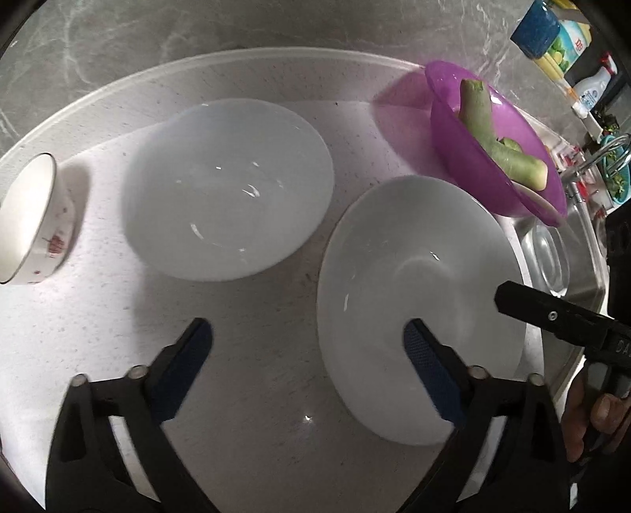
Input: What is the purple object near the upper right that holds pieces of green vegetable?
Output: A plastic bowl or basket
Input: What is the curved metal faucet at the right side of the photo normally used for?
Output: It is normally used to supply running water to the sink.
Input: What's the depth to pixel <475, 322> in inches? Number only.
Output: 6.3
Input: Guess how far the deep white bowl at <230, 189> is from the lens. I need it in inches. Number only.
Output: 6.3
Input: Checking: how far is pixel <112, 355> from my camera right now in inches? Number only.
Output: 4.4
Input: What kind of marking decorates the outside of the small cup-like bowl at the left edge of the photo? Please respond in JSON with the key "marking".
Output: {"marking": "small reddish printed designs"}
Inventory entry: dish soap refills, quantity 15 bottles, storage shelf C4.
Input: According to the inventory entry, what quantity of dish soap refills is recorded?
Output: 15 bottles
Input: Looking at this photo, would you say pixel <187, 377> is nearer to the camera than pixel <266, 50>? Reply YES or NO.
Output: YES.
